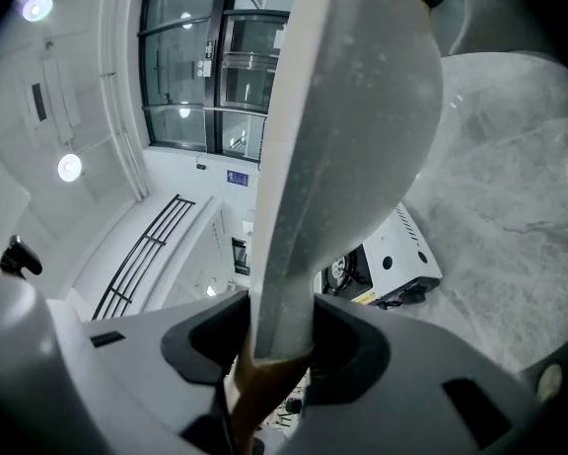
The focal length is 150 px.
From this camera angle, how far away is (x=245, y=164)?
106.41 inches

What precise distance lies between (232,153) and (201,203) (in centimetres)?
135.5

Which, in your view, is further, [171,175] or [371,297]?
[171,175]

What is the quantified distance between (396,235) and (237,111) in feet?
9.445

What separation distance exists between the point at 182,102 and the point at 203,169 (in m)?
1.518

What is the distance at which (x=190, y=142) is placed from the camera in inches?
108.81

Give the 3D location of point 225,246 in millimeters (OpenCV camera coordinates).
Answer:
(-1996, 650, 4852)

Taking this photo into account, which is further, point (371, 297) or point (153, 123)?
point (153, 123)

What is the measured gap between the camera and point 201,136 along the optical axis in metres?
2.657

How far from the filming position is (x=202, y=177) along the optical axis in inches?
115.26

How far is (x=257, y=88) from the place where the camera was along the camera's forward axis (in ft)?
5.995

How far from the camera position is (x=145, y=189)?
3.153 meters

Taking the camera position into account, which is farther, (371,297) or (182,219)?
(182,219)

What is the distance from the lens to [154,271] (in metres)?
1.993

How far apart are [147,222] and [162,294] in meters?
1.920

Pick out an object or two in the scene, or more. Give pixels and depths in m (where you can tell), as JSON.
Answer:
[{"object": "pan", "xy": [351, 117]}, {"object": "stove", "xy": [386, 263], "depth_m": 0.247}]

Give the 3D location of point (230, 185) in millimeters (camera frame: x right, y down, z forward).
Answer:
(-1149, -912, 3010)

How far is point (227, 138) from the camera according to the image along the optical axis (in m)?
2.620
